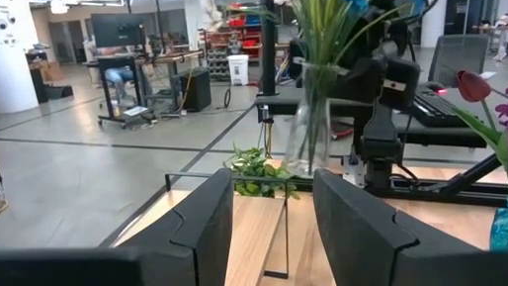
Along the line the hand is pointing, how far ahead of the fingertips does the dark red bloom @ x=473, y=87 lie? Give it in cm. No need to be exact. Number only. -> 32
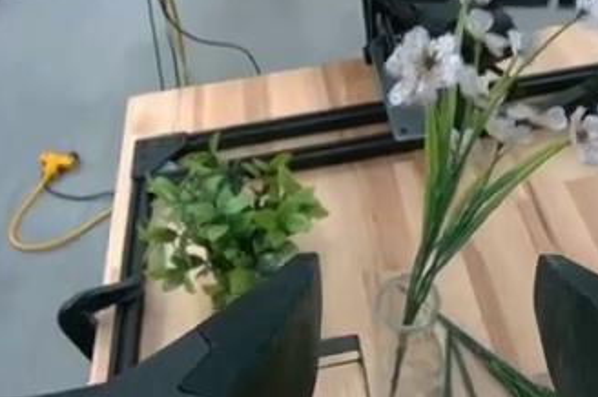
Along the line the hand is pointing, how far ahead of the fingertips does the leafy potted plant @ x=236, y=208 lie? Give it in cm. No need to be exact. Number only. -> 32
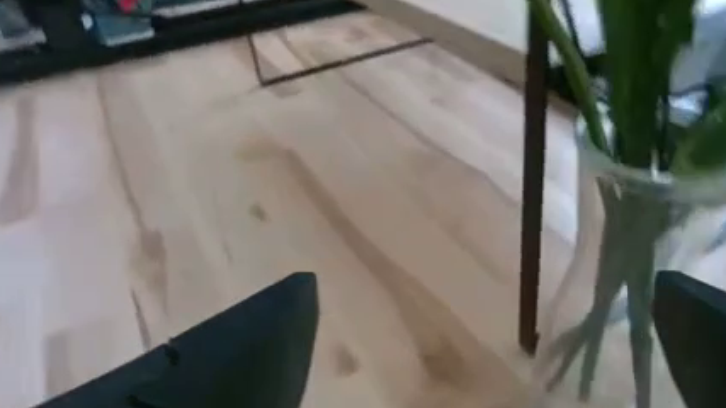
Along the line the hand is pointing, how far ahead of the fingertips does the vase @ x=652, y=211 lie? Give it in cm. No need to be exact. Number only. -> 4
